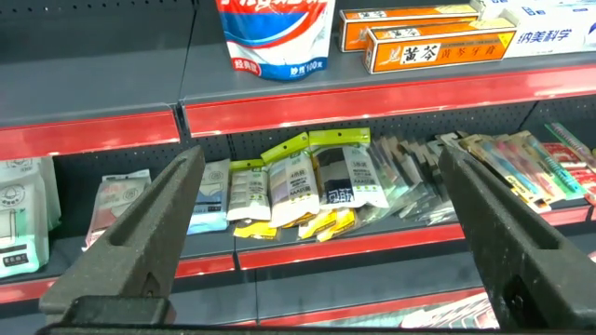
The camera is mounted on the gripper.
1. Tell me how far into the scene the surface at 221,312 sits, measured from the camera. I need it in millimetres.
Estimated at 934mm.
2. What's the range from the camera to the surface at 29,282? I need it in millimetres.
It's 653mm away.
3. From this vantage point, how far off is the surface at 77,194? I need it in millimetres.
Depth: 769mm.
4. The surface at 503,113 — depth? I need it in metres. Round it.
The surface at 503,113 sits about 0.86m away.
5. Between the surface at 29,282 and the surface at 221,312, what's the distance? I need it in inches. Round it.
Best guess: 19in.
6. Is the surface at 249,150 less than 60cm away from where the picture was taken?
No.
